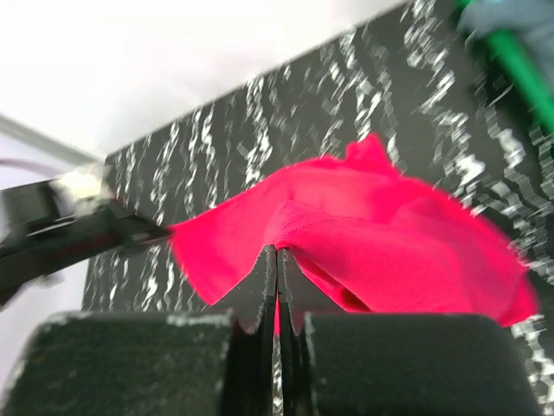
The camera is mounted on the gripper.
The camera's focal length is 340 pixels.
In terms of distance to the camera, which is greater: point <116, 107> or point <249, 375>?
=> point <116, 107>
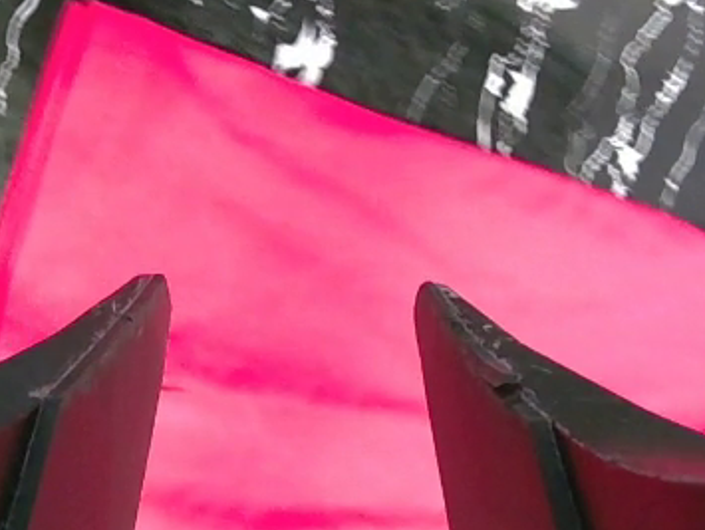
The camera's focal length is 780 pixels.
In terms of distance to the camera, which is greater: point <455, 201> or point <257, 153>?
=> point <455, 201>
